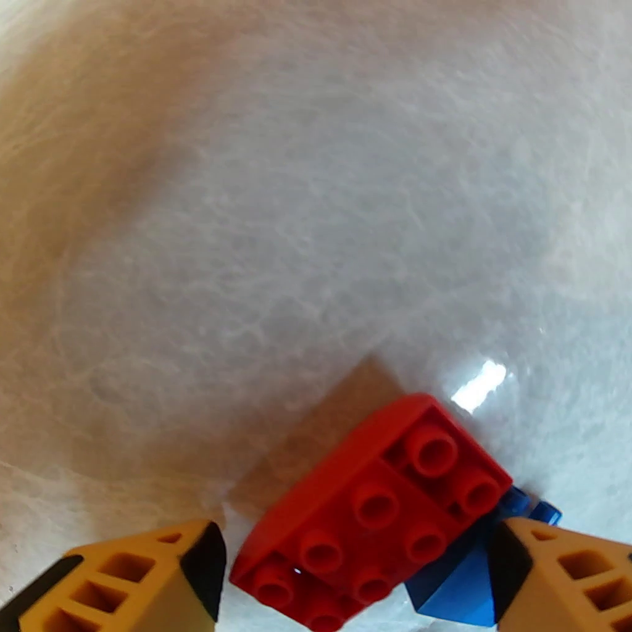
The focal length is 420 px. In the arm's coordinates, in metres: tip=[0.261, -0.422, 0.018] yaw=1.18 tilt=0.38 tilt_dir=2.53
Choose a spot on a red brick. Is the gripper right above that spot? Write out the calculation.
Red brick: pixel (378, 500)
Going straight down, the gripper lands at: (324, 521)
Gap right in the picture: about 0.011 m
Gap up in the picture: about 0.011 m
Picture right, in the arm's axes = (cos(yaw), sin(yaw)) = (cos(1.18), sin(1.18)) = (0.381, 0.925)
Picture up, in the arm's axes = (-sin(yaw), cos(yaw)) = (-0.925, 0.381)
Move = gap right * picture right + gap up * picture up = 0.011 * (0.381, 0.925) + 0.011 * (-0.925, 0.381) = (-0.006, 0.014) m
Target = tip + move = (0.261, -0.422) + (-0.006, 0.014) = (0.255, -0.408) m
Distance to move = sqrt((-0.006)^2 + 0.014^2) = 0.015 m
Lined up (within 0.02 m)? 0.015 < 0.02, so yes
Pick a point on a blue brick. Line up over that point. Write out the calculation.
Blue brick: pixel (459, 586)
Going straight down, the gripper lands at: (324, 521)
Gap right in the picture: about 0.035 m
Gap up in the picture: about -0.022 m
Picture right, in the arm's axes = (cos(yaw), sin(yaw)) = (cos(1.18), sin(1.18)) = (0.381, 0.925)
Picture up, in the arm's axes = (-sin(yaw), cos(yaw)) = (-0.925, 0.381)
Move = gap right * picture right + gap up * picture up = 0.035 * (0.381, 0.925) + (-0.022) * (-0.925, 0.381) = (0.034, 0.024) m
Target = tip + move = (0.261, -0.422) + (0.034, 0.024) = (0.295, -0.398) m
Distance to move = sqrt(0.034^2 + 0.024^2) = 0.042 m
Already lined up (within 0.02 m)? 0.042 >= 0.02, so no
